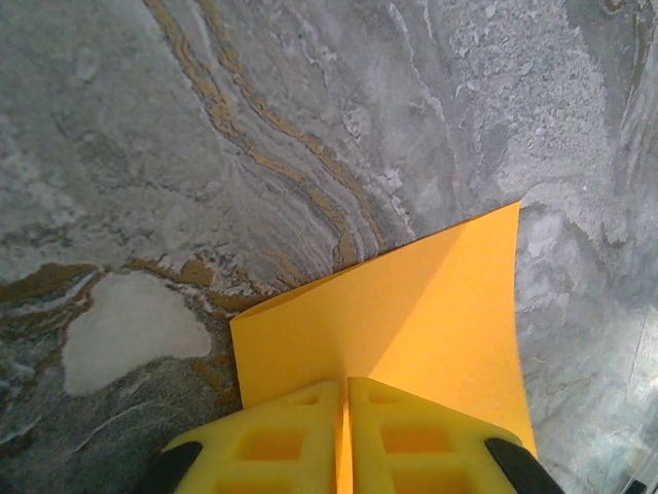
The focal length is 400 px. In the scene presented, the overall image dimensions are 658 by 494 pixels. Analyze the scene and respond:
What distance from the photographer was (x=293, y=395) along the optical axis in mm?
80

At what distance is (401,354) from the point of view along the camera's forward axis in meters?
0.10

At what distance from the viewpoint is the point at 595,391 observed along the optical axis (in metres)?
0.23

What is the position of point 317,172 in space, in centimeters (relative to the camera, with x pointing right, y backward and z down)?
(-0.3, -7.5, -1.4)

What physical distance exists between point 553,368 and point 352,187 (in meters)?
0.15

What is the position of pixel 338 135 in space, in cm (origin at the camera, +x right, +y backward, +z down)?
(0.1, -7.6, -2.1)

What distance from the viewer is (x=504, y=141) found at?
0.366 feet

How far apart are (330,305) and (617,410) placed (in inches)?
11.75

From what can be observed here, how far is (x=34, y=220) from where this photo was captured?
5.0 cm

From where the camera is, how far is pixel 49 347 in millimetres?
54

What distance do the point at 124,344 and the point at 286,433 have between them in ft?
0.10

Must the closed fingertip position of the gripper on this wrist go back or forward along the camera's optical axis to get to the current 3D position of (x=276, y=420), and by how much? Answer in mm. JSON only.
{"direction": "back", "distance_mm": 22}

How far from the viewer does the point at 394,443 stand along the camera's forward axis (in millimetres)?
72

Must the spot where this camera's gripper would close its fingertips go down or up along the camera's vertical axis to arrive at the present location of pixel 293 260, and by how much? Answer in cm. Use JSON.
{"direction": "up", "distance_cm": 3.3}

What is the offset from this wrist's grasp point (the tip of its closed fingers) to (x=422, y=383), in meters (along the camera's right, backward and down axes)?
(0.023, -0.021, 0.003)

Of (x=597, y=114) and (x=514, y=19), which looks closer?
(x=514, y=19)

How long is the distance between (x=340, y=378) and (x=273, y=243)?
0.123ft

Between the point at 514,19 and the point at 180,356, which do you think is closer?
the point at 180,356

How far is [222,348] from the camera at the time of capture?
0.07m

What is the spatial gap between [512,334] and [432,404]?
81 mm

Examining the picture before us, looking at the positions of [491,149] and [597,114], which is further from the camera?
[597,114]

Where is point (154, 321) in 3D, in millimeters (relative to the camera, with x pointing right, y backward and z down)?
(-28, -63, 12)

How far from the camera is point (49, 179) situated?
0.05 meters

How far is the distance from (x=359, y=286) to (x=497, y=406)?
3.82 inches

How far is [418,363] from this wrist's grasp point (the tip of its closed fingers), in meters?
0.03

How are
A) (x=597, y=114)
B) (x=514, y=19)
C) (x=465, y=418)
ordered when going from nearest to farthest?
(x=465, y=418)
(x=514, y=19)
(x=597, y=114)

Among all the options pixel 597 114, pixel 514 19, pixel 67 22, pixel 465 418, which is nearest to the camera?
pixel 67 22
